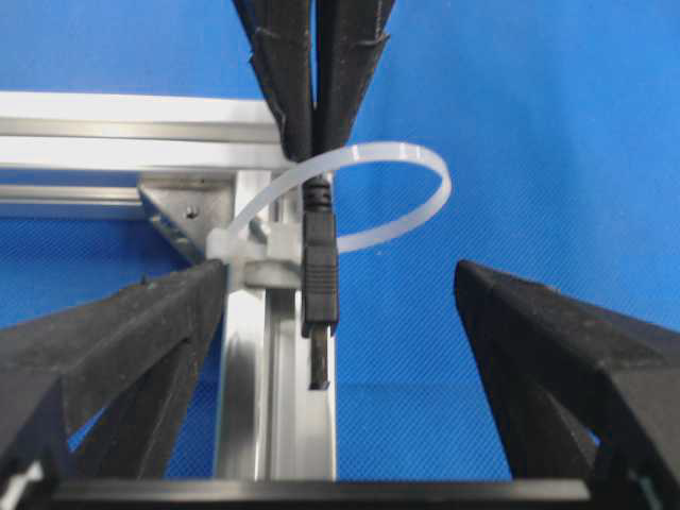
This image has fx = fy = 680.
**What's the depth to point (x=446, y=342) (cm)?**
21.1

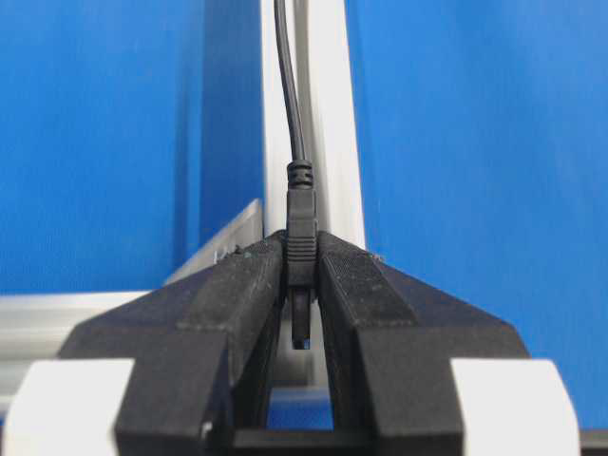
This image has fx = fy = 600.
**What's the depth to point (x=331, y=25) (cm)?**
22.4

